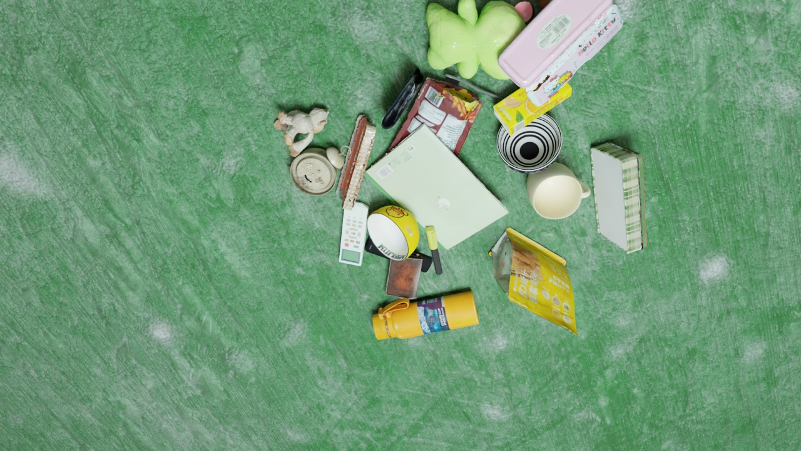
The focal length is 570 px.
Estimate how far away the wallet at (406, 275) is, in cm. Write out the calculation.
Opposite edges: (408, 257), (401, 297)
Real size: about 8.9 cm
Apparent size = sqrt((408 - 401)^2 + (297 - 257)^2) = 41 px
Depth = focal length * real size / apparent size = 570 * 8.9 / 41 = 123.7 cm
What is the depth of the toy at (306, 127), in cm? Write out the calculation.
Opposite edges: (274, 122), (327, 122)
Real size: about 10.3 cm
Apparent size = 327 - 274 = 53 px
Depth = focal length * real size / apparent size = 570 * 10.3 / 53 = 110.8 cm
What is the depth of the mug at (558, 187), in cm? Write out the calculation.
Opposite edges: (530, 173), (572, 213)
Real size: about 11.5 cm
Apparent size = sqrt((572 - 530)^2 + (213 - 173)^2) = 58 px
Depth = focal length * real size / apparent size = 570 * 11.5 / 58 = 113.0 cm
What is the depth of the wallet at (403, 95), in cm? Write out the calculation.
Opposite edges: (421, 73), (383, 128)
Real size: about 12.5 cm
Apparent size = sqrt((421 - 383)^2 + (128 - 73)^2) = 67 px
Depth = focal length * real size / apparent size = 570 * 12.5 / 67 = 106.3 cm
